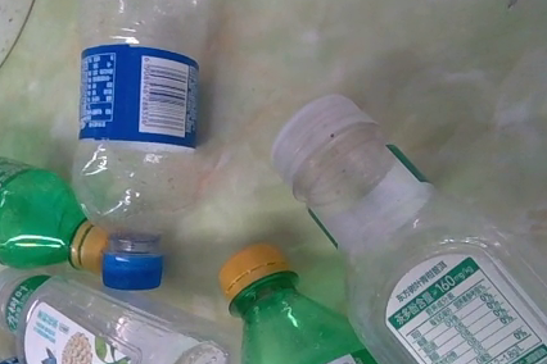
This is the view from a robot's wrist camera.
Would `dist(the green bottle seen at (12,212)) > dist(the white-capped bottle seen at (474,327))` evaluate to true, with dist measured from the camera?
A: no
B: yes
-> B
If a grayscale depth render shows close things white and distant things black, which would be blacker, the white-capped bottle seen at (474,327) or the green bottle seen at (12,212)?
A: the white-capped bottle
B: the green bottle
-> B
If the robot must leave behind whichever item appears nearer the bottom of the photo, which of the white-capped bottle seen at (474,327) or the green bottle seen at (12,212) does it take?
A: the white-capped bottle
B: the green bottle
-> B
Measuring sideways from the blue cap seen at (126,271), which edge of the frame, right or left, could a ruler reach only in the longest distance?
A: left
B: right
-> B
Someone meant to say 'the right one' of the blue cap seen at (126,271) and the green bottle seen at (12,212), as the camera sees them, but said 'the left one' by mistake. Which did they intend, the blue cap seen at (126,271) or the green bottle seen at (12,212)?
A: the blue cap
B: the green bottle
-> A
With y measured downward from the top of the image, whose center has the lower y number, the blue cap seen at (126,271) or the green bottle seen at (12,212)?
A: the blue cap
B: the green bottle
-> B
